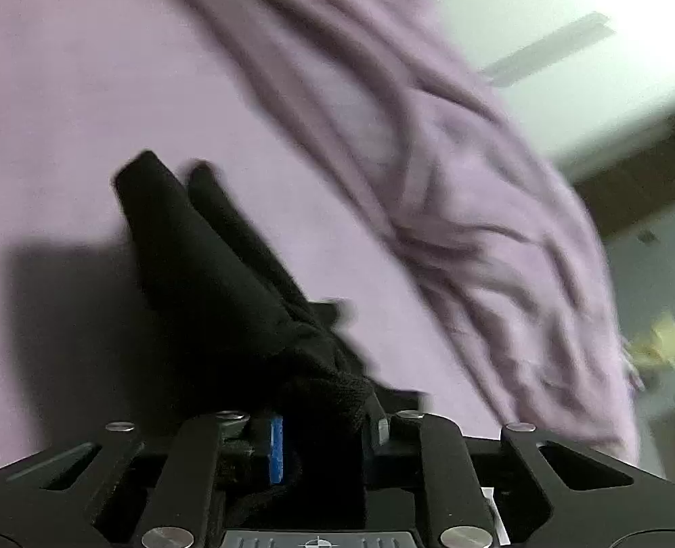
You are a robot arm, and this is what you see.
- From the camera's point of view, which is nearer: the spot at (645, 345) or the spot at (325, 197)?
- Weighing the spot at (645, 345) against the spot at (325, 197) for camera distance, the nearer is the spot at (325, 197).
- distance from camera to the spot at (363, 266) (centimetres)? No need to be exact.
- The spot at (363, 266) lies at roughly 51 cm from the camera.
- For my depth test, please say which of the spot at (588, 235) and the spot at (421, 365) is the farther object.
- In this photo, of the spot at (588, 235) and the spot at (421, 365), the more distant one is the spot at (588, 235).
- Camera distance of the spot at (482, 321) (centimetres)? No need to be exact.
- The camera depth at the spot at (482, 321) is 65 cm.
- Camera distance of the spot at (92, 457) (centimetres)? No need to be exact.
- The range from the camera to the spot at (92, 457) is 8 cm.
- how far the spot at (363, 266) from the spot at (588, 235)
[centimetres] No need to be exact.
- The direct distance between the spot at (363, 266) and the spot at (588, 235) works out to 42 cm.
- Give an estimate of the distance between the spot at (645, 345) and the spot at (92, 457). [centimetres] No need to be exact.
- The spot at (92, 457) lies at a distance from the spot at (645, 345) of about 237 cm.
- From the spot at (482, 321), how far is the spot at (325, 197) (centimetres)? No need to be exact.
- The distance separating the spot at (482, 321) and the spot at (325, 197) is roughly 29 cm.
